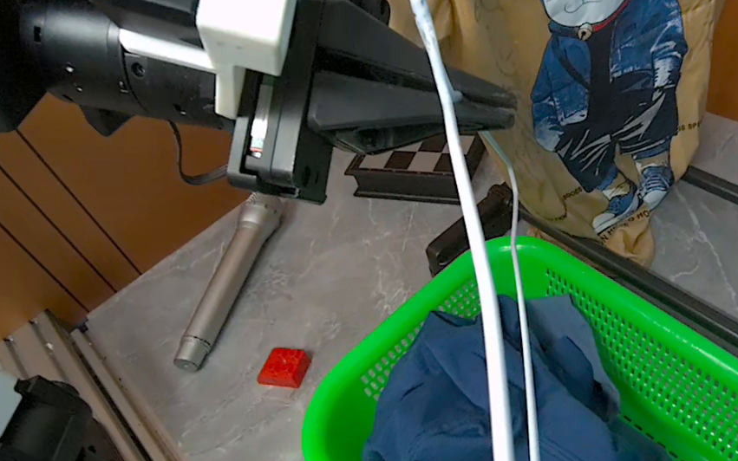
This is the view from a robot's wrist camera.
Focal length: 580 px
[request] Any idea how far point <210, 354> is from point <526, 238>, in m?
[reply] Looks like 0.381 meters.
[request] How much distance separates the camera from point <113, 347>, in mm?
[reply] Roughly 777 millimeters.
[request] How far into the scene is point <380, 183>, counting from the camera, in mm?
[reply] 786 millimeters, roughly.
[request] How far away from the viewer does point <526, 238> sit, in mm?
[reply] About 532 millimeters from the camera.
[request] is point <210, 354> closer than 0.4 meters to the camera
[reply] No
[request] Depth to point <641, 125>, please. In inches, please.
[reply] About 22.9 inches.
